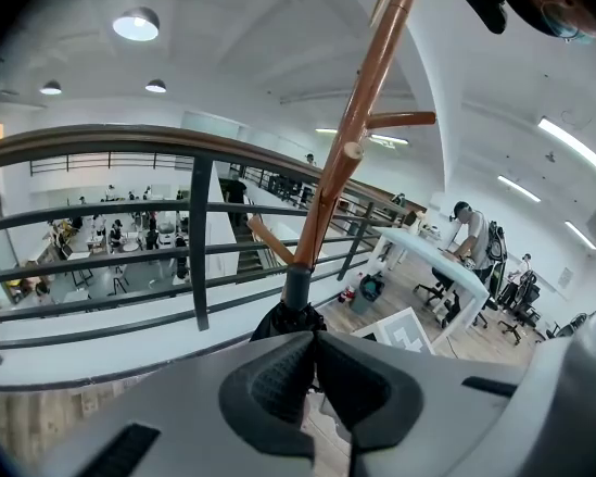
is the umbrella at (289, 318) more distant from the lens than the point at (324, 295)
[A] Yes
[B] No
[B]

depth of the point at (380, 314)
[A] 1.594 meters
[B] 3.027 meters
[A]

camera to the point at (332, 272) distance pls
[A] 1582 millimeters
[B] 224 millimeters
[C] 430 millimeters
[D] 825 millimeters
[A]

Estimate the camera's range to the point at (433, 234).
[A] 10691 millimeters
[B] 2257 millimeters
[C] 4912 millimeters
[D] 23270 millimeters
[C]

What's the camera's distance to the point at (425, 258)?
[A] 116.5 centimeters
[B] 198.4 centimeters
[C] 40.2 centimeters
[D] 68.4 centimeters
[A]

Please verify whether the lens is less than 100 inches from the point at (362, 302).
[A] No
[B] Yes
[B]

